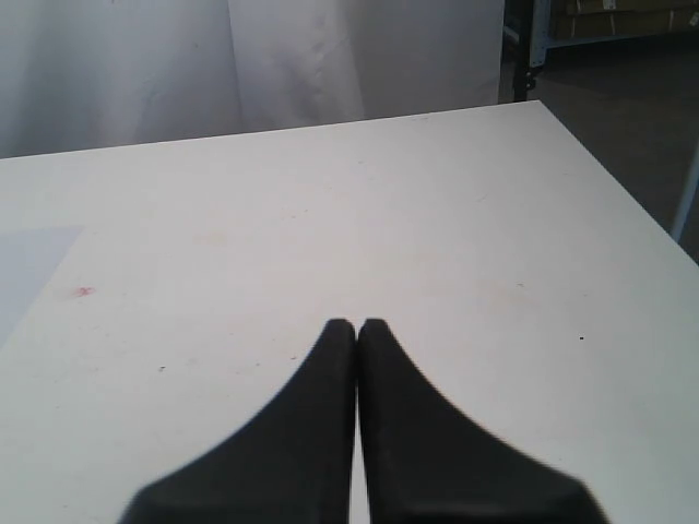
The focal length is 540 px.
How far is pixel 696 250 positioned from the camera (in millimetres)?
1538

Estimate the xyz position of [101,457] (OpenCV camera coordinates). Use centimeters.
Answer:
(-14.2, 12.5, 31.1)

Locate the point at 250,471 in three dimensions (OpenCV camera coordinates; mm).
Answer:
(-11, 27, 64)

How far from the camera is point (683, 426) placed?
0.978ft

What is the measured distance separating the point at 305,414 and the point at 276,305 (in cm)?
33.4

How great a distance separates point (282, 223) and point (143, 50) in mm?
494

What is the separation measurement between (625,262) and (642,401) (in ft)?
0.442

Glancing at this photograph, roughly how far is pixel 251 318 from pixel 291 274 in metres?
0.055

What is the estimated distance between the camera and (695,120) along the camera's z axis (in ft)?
7.340

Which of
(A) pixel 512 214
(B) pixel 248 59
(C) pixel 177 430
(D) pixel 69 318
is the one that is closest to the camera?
(C) pixel 177 430

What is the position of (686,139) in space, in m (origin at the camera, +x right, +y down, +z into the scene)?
(1.312, -0.391, 2.109)

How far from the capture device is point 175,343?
0.383 metres

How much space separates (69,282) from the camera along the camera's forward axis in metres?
0.455

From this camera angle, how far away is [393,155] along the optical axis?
1.980 feet

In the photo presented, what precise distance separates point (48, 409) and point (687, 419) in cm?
37.9

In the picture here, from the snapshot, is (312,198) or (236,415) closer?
(236,415)

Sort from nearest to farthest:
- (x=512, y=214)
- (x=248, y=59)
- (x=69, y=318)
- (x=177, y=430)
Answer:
(x=177, y=430) → (x=69, y=318) → (x=512, y=214) → (x=248, y=59)

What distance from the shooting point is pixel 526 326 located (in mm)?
369

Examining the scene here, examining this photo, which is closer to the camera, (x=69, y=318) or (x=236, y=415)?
(x=236, y=415)

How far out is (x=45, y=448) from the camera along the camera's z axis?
320mm

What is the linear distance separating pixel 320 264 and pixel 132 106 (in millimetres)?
588

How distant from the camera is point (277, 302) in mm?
410
